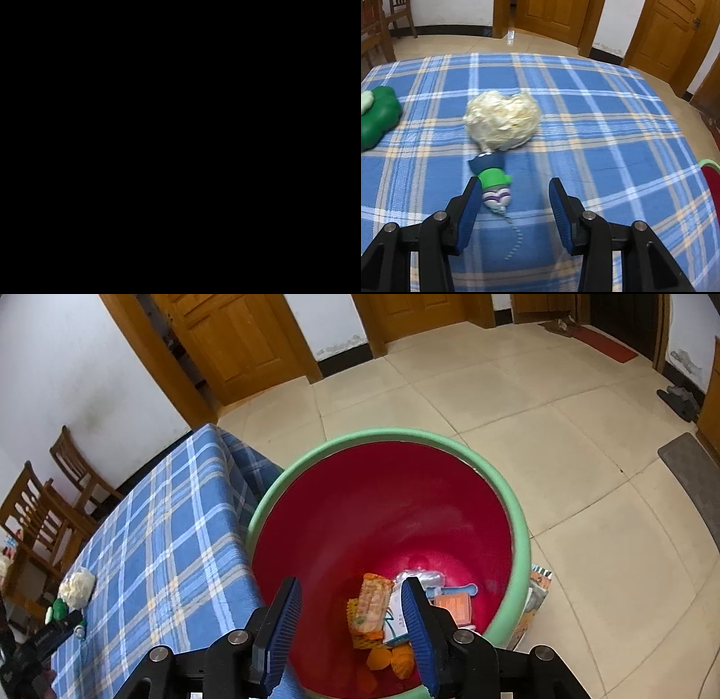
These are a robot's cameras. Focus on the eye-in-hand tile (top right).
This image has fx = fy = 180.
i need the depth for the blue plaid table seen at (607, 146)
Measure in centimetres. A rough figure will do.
19 cm
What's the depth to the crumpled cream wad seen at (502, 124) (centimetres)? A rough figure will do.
13 cm
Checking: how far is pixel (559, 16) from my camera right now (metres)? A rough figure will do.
1.49 m
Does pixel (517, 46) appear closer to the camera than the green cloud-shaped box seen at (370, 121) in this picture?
no
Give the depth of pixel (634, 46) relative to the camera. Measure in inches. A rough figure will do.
55 in
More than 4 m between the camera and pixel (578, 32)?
no
